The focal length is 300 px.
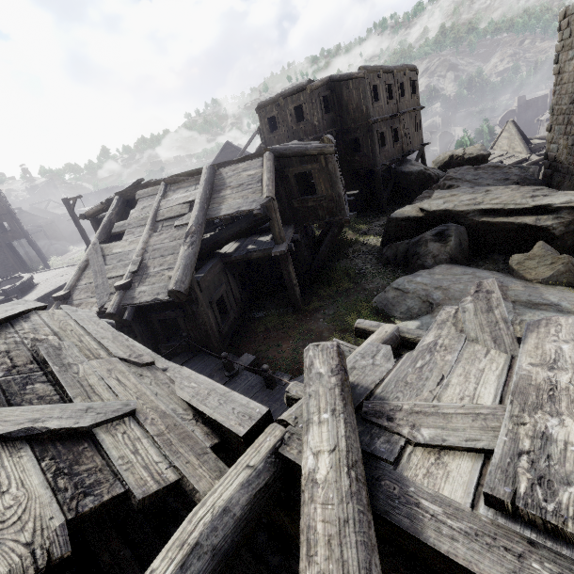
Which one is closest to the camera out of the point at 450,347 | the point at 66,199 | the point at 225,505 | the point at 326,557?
the point at 326,557

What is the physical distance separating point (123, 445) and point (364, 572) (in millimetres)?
2139

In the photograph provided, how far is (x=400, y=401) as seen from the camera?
2773mm

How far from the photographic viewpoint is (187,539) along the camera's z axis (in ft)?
6.50

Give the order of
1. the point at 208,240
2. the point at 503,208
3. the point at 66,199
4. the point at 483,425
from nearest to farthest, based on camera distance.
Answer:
the point at 483,425 < the point at 208,240 < the point at 503,208 < the point at 66,199

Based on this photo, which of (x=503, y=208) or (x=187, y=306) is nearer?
(x=187, y=306)

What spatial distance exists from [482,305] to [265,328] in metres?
7.93

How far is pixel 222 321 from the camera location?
10.9 meters

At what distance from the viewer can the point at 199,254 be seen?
1111 cm

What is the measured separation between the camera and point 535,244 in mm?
11016

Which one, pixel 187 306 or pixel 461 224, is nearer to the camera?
pixel 187 306

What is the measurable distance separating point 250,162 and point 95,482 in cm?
1116

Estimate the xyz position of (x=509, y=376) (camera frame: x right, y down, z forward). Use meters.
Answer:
(2.19, 0.88, 3.00)

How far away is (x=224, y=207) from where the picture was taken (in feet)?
33.9

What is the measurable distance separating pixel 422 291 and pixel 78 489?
30.7 ft

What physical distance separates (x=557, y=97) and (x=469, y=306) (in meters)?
17.0

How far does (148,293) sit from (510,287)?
34.8 ft

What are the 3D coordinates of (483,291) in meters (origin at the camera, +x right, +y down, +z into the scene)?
(2.70, 0.06, 4.20)

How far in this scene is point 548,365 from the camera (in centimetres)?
295

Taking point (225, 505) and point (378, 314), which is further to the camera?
point (378, 314)

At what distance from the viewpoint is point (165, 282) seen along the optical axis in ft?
29.7

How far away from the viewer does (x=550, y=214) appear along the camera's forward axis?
35.9 feet

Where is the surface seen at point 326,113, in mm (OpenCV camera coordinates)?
(2566, -11219, 19545)
